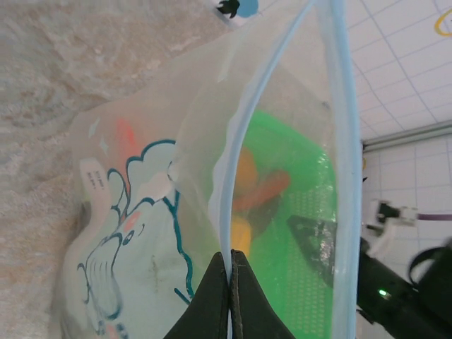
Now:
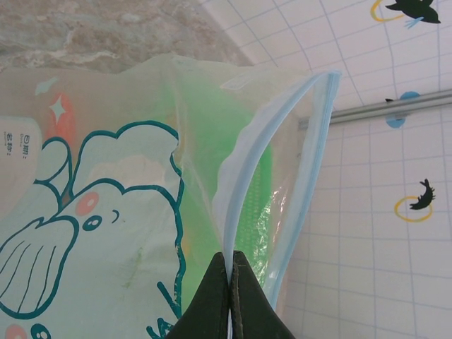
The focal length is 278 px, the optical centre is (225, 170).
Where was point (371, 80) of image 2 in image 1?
[444, 95]
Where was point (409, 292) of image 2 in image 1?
out of view
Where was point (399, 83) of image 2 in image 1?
out of view
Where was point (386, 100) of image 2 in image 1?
out of view
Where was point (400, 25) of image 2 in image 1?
out of view
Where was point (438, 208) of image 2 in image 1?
out of view
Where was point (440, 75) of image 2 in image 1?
out of view
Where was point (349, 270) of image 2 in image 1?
hidden
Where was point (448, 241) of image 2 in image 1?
out of view
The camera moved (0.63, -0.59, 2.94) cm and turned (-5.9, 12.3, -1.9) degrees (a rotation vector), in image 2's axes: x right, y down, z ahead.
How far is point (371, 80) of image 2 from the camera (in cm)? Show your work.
Match in image 1: (444, 95)
Lens distortion: small
Corrected for the turn = (444, 95) rotated by (5.9, -12.3, 1.9) degrees = (367, 81)
Disparity in x = 367 − 371 = -4 px, too small to triangulate
Depth by eye ≈ 71.7 cm
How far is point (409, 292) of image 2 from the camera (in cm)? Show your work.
Match in image 1: out of view, so can't triangulate
Depth by eye ≈ 64.8 cm
